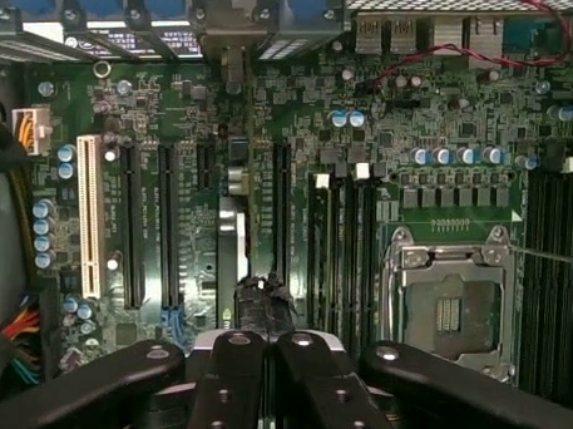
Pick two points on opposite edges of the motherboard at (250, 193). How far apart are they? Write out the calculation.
Actual size ≈ 27.5 cm
Endpoints: (33, 189), (529, 199)
Apparent size = √((529 - 33)² + (199 - 189)²) = 496 px
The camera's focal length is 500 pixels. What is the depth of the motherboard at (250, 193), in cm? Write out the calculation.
Depth = focal length × actual size / apparent size = 500 × 27.5 / 496 = 27.7 cm
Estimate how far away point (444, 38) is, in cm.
23.9
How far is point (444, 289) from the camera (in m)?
0.28
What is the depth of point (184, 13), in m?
0.15
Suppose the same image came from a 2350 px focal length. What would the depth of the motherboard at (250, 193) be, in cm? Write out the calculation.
Depth = focal length × actual size / apparent size = 2350 × 27.5 / 496 = 130.3 cm
